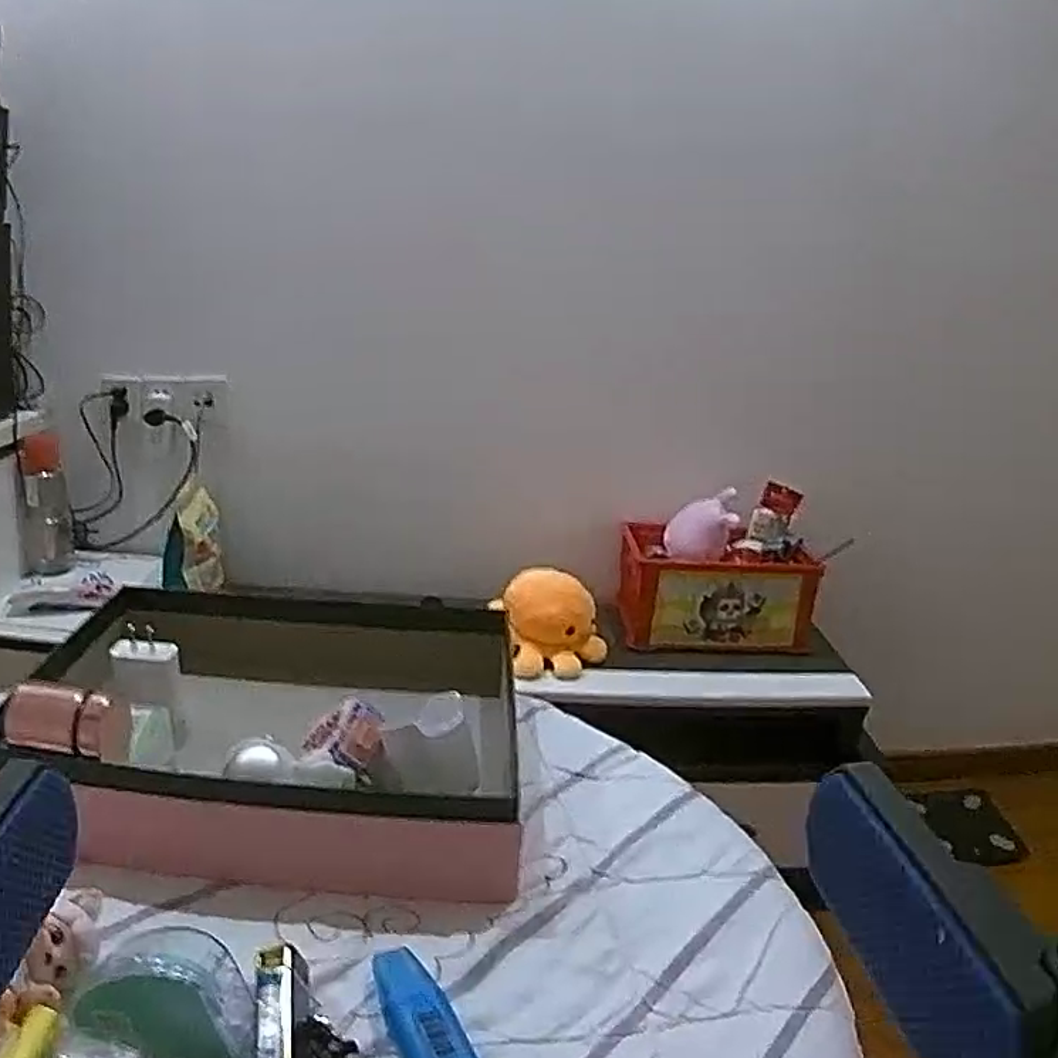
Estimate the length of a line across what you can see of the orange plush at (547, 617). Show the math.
Physical span ≈ 17.5 cm
Edge pixels: (531, 568), (568, 677)
Span in the image = sqrt((568 - 531)^2 + (677 - 568)^2) = 115 px
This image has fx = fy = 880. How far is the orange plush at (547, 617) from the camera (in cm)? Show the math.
Depth = focal length * physical span / span in the image = 880 * 17.5 / 115 = 133.9 cm
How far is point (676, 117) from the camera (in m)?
1.37
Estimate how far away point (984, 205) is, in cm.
135.9
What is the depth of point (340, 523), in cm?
158.9
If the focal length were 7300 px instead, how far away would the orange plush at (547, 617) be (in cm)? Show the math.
Depth = focal length * physical span / span in the image = 7300 * 17.5 / 115 = 1110.9 cm
